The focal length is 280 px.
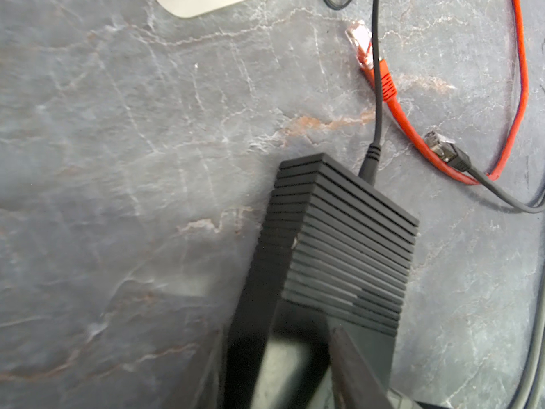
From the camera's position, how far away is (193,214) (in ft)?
0.334

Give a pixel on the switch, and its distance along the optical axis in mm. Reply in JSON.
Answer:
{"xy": [338, 237], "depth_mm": 103}

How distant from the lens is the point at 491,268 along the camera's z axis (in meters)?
0.234

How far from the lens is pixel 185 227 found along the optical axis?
3.94 inches

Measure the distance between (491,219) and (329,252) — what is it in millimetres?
217

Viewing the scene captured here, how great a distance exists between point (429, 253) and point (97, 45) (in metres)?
0.203

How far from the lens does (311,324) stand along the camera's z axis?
0.094 meters

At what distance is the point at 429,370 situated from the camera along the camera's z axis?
0.585ft

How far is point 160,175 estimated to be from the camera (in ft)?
0.315

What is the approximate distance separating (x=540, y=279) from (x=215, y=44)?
1.260ft

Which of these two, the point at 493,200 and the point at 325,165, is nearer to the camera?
the point at 325,165

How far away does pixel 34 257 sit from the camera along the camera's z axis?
0.078 meters

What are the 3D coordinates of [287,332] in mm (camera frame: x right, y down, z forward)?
(5, 37, 89)

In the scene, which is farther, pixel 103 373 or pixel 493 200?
pixel 493 200

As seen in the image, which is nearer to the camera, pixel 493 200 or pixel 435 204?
pixel 435 204

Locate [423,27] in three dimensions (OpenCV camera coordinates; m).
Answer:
(0.109, -0.120, 0.194)

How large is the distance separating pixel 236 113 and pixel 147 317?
0.077 m

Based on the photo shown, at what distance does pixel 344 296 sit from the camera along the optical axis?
0.103m
